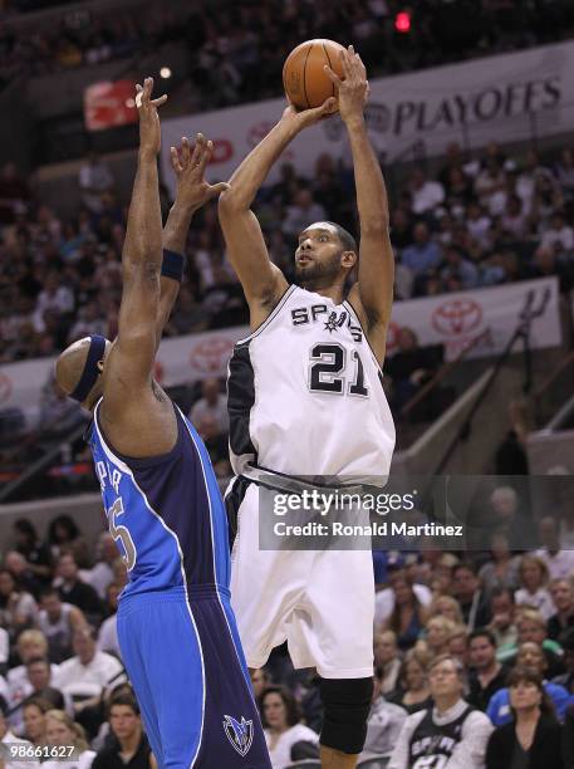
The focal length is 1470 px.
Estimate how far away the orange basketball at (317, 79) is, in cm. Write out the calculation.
Edges: (313, 39), (313, 109)
True size ≈ 30.3 cm
Size in pixels = 109 - 39 = 70 px
Distance = focal length · true size / size in pixels = 1470 · 30.3 / 70 = 636.3 cm
